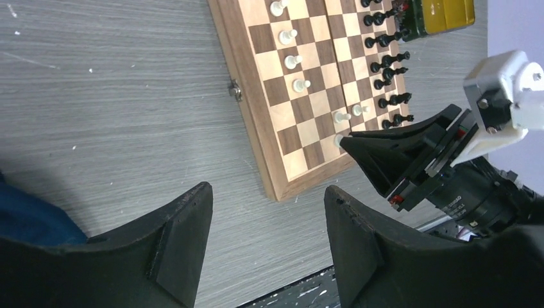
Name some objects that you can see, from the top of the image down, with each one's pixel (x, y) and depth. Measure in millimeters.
- black chess piece: [378, 18]; 403 mm
- black chess piece: [384, 40]; 414 mm
- black chess piece: [387, 60]; 418 mm
- black chess piece: [389, 73]; 420 mm
- wooden chessboard: [305, 79]; 350 mm
- black chess piece: [405, 98]; 419 mm
- black chess piece: [393, 100]; 423 mm
- dark blue object: [25, 217]; 207 mm

